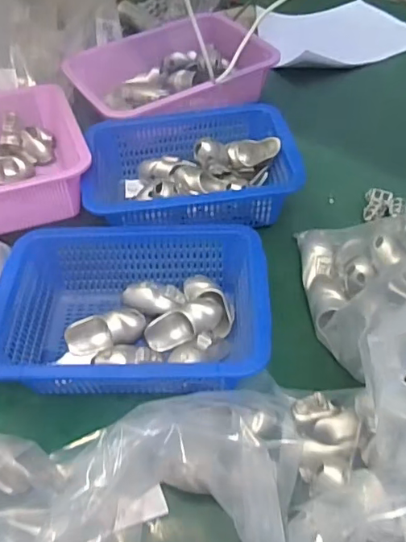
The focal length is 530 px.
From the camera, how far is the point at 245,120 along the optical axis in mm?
729

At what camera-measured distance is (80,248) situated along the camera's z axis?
1.939 feet

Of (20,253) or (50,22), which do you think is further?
(50,22)

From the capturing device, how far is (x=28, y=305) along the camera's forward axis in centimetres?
54.1

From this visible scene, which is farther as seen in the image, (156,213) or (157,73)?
(157,73)

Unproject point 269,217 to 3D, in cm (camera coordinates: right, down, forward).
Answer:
(8.1, -6.5, 65.1)

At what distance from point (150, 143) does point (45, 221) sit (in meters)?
0.198

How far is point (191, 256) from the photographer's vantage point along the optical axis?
59.0 cm

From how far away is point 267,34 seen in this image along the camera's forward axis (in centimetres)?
98.3

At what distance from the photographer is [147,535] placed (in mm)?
427

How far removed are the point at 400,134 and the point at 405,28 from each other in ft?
0.778

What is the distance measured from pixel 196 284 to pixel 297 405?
0.585 feet

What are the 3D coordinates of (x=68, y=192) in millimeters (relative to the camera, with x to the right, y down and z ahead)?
(-162, -92, 635)

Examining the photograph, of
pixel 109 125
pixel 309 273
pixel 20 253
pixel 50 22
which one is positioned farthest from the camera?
pixel 50 22

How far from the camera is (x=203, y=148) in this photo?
0.653m

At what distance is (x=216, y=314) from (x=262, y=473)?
0.208 m

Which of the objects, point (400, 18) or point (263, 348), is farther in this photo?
point (400, 18)

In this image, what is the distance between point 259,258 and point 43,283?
0.780 ft

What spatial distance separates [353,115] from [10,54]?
0.556 meters

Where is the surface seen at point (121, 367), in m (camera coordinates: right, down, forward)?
(-0.080, 0.095, 0.505)

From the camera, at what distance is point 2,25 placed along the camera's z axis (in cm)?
78.1

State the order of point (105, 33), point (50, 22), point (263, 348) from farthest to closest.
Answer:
point (105, 33) → point (50, 22) → point (263, 348)

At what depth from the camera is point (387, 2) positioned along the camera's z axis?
1067 mm
